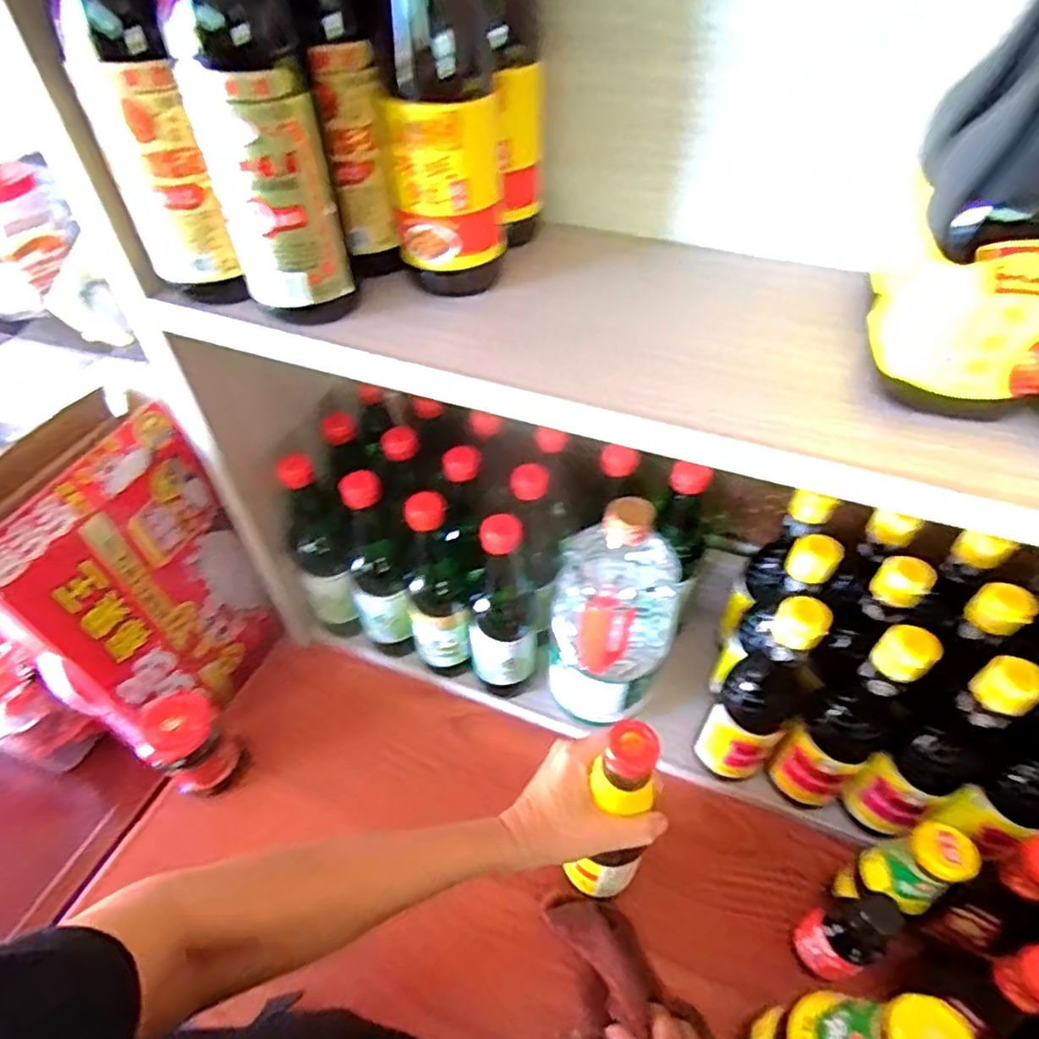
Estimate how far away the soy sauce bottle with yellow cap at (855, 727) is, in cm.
54.4
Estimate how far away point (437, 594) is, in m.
0.61
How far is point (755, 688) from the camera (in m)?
0.53
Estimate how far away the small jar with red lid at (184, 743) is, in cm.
64.0
